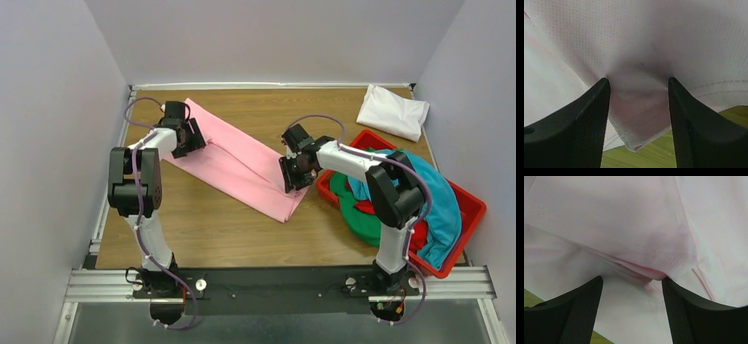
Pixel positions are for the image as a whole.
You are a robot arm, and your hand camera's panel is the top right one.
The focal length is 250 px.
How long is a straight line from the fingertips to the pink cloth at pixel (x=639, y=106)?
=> Looks like 2.6cm.
